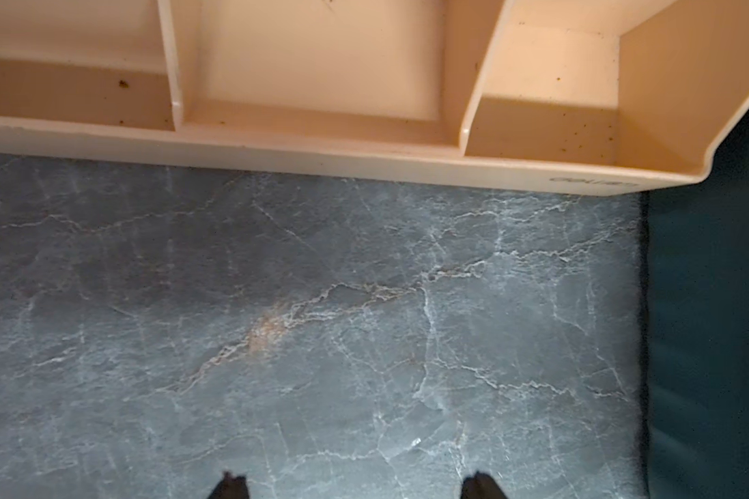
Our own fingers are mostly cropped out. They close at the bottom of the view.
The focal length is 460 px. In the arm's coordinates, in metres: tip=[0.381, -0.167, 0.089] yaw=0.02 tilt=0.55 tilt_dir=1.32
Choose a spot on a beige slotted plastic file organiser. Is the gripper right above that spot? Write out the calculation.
Beige slotted plastic file organiser: at (485, 9)
Where the gripper would land: (321, 392)
Offset right in the image ≈ 0.038 m
Offset up in the image ≈ 0.107 m
Image right, in the arm's axes = (cos(yaw), sin(yaw)) = (cos(0.02), sin(0.02)) = (1.000, 0.020)
Image up, in the arm's axes = (-sin(yaw), cos(yaw)) = (-0.020, 1.000)
Move = offset right × image right + offset up × image up = 0.038 × (1.000, 0.020) + 0.107 × (-0.020, 1.000) = (0.036, 0.108) m
Goal = tip + move = (0.381, -0.167) + (0.036, 0.108) = (0.417, -0.059) m
Length of the move = √(0.036² + 0.108²) = 0.114 m
Lined up (within 0.02 m)? 0.114 ≥ 0.02, so no
